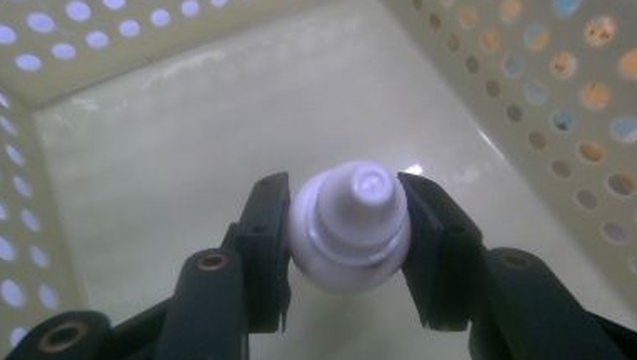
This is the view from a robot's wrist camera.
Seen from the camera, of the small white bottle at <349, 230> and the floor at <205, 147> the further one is the floor.
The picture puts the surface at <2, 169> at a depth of 12.8 cm.
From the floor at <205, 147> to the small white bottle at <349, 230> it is 11.5 cm.
